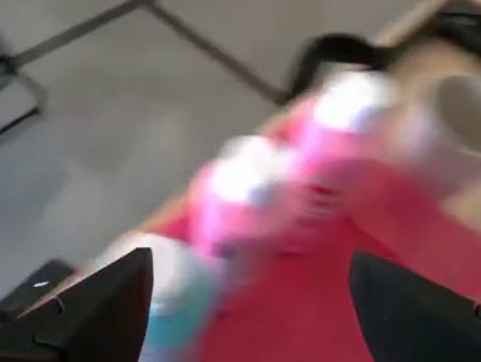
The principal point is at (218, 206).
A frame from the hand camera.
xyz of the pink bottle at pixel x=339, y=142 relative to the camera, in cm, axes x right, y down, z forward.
(6.7, -3.5, 21.9)
